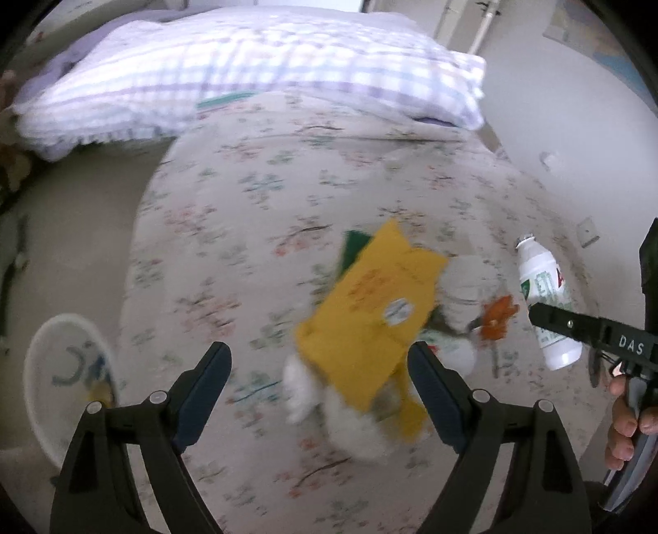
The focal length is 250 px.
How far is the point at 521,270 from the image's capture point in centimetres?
15.7

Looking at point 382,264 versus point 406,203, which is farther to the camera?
point 406,203

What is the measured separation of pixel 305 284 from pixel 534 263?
0.618 ft

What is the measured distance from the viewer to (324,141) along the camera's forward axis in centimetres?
28.2

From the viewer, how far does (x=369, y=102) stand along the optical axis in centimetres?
24.8

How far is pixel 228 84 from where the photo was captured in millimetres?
283

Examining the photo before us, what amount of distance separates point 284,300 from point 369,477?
6.12 inches

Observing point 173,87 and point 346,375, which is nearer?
point 346,375

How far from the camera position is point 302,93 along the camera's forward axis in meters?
0.25

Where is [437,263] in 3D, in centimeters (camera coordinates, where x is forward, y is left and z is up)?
(16.4, -8.1, 0.9)

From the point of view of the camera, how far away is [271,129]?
0.832 ft

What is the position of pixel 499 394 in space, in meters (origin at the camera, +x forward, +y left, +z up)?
(0.184, -0.176, -0.117)

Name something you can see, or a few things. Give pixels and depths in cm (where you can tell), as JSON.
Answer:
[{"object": "white bin", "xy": [61, 386]}, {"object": "yellow envelope", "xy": [370, 324], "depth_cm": 13.9}]

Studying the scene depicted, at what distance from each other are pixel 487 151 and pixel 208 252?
497 millimetres

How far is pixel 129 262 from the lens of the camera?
7.42 inches

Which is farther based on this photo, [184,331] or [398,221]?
[398,221]

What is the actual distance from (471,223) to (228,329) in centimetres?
29.2

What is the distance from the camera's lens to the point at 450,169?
0.31 m
